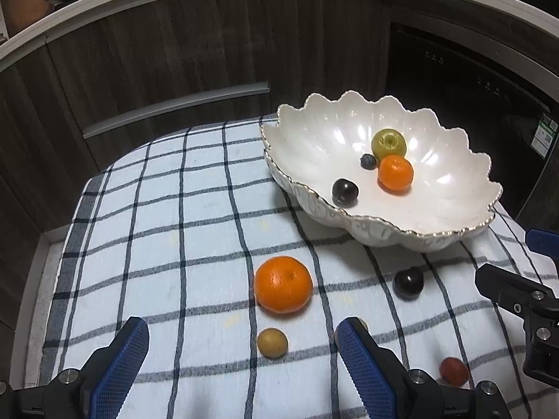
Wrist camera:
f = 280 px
Question: Which way, left or right in the image, would the small orange located at (282, 280) be shoved if the dark round fruit located at (409, 280) were pushed straight into it?
Answer: left

Question: Which way would you flick the small orange located at (282, 280), right or left from the camera's view, to shrink its gap to the dark round fruit located at (409, 280)?
Answer: right

